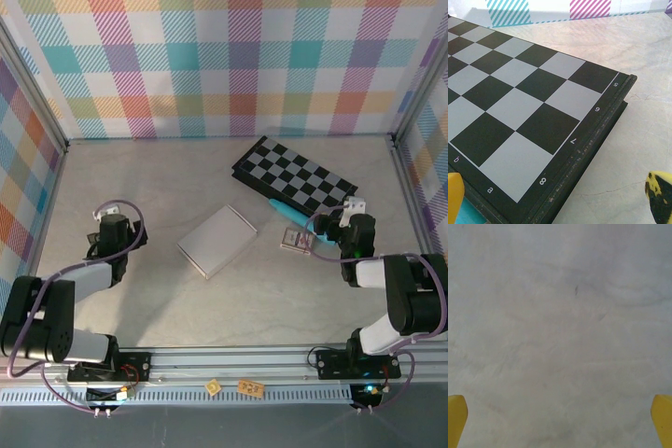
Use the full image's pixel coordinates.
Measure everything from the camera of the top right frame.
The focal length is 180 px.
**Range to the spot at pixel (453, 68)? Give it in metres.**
Close to 0.217 m.

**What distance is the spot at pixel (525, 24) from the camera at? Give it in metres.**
I'd estimate 0.382 m.

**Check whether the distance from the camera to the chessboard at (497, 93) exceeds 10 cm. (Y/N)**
Y

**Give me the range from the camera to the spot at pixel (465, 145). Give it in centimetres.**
I'd say 14.6 cm.

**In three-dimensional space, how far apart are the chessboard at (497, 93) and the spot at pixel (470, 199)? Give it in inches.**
My estimate is 4.0 in.

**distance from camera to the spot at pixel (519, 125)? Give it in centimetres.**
Depth: 15.8 cm.

